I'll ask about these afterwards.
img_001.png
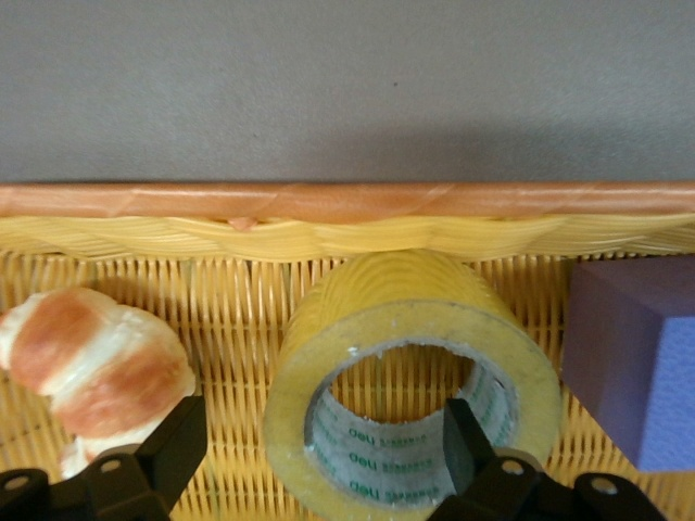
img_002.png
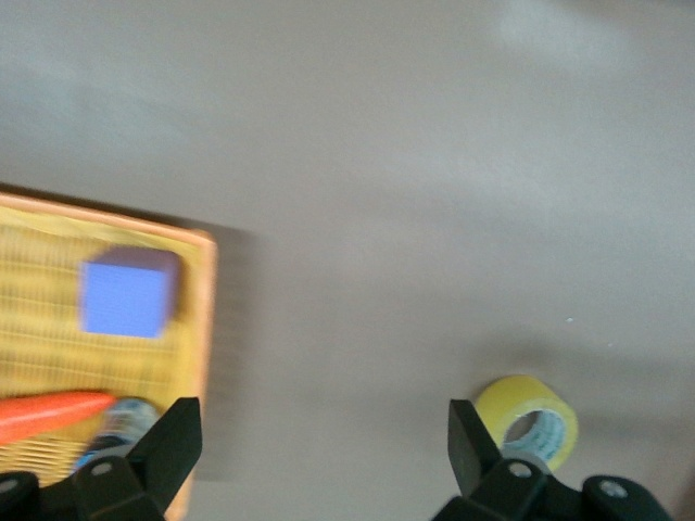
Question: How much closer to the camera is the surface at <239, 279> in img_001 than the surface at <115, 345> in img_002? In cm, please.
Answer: 20.9 centimeters

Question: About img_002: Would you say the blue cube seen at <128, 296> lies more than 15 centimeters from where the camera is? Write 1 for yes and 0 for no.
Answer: 1

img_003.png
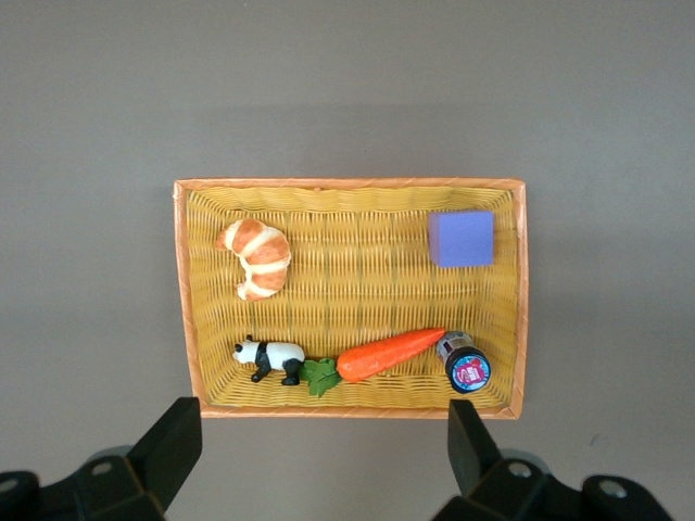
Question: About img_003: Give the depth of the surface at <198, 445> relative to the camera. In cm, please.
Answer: 14.7 centimeters

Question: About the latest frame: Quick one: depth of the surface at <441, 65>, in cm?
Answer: 50.6 centimeters

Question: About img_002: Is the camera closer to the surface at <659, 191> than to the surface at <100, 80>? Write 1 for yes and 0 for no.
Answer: 0

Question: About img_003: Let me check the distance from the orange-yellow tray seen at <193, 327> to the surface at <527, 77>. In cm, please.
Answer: 50.0 centimeters

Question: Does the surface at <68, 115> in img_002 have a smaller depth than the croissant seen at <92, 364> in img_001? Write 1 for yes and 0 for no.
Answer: 0

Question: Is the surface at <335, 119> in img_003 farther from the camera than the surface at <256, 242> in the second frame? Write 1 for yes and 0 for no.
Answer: 1

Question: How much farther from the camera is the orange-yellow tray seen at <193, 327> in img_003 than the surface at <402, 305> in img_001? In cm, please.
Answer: 35.9 centimeters

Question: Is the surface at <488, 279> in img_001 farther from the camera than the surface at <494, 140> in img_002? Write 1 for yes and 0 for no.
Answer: 0

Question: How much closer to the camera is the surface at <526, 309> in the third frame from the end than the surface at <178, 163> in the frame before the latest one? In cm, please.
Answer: 18.3 centimeters

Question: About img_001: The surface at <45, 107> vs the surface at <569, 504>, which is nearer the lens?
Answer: The surface at <569, 504>

